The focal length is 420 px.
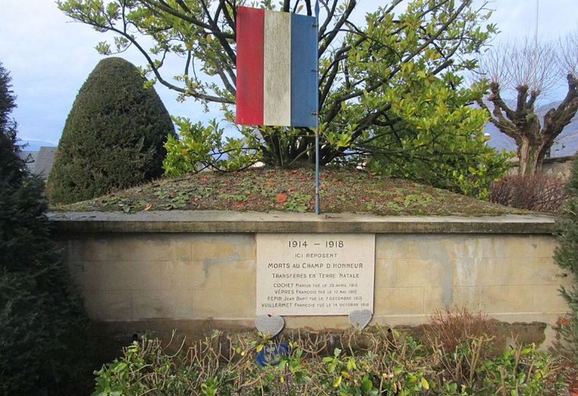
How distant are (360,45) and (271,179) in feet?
7.38

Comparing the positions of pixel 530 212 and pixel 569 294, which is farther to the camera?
pixel 530 212

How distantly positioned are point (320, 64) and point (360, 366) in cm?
511

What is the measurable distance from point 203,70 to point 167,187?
8.69 ft

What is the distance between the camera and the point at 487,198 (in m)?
7.29

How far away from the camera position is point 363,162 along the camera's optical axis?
7.05m

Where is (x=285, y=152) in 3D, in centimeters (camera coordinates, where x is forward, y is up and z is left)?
(666, 72, 5)

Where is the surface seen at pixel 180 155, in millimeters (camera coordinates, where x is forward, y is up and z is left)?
(5933, 598, 1523)

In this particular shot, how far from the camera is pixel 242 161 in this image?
21.1ft

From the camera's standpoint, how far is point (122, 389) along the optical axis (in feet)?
6.70

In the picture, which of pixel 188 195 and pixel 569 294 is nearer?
pixel 569 294

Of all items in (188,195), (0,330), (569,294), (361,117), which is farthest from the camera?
(361,117)

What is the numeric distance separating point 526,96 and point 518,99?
464mm

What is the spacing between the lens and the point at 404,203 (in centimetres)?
488

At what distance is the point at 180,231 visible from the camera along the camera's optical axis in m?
3.86

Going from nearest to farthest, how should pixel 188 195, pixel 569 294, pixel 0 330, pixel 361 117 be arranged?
1. pixel 0 330
2. pixel 569 294
3. pixel 188 195
4. pixel 361 117

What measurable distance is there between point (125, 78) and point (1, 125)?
4.43 metres

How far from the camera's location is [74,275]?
383cm

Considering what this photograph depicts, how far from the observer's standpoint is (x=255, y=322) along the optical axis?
13.1 ft

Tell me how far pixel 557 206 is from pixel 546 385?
6210 mm

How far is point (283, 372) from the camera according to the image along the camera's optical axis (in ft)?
7.22

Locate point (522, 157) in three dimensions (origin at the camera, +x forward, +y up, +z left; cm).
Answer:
(1711, 164, -946)

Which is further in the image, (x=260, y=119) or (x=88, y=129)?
(x=88, y=129)
